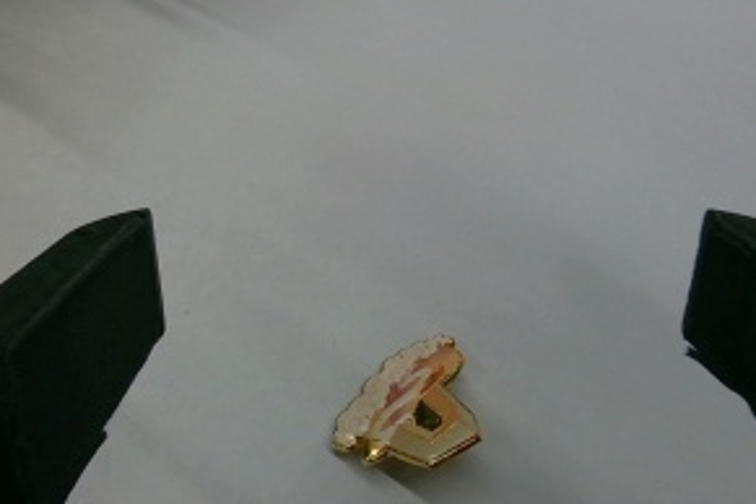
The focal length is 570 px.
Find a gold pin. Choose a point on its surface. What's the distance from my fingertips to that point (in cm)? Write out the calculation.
Where the fingertips would meet: pixel (415, 224), depth: about 11.2 cm
Gold pin: pixel (411, 401), depth: about 13.1 cm
Ahead = object depth - fingertip depth = 13.1 - 11.2 = 1.9 cm
Right of the fingertips: about 0.1 cm
Down from the fingertips: about 4.2 cm
Distance = sqrt(ahead^2 + right^2 + down^2) = sqrt(1.9^2 + 0.1^2 + 4.2^2) = 4.6 cm
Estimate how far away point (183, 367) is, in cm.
13.9
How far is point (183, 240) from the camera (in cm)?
16.3
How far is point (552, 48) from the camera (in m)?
0.241
